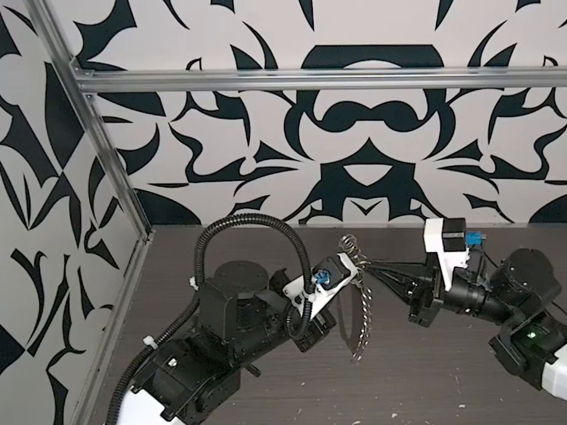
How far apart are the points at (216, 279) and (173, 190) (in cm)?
79.7
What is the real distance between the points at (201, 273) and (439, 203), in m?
0.862
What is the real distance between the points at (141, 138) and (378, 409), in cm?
79.3
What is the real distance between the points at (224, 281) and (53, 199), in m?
0.630
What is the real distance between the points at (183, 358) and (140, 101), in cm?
74.0
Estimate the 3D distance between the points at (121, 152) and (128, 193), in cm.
10.4
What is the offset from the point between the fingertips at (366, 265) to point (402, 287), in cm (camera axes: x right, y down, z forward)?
4.8, 2.9, 1.3
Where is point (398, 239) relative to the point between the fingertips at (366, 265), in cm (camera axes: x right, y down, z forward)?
3.2, -2.9, -8.3
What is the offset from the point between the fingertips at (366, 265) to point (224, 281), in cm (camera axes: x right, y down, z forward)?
-15.2, 1.9, -13.9
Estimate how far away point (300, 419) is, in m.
0.909
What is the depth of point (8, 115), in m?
0.784
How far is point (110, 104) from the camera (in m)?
0.997
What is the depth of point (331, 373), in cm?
96.4
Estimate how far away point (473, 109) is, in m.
1.027
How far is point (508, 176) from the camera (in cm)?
117.0
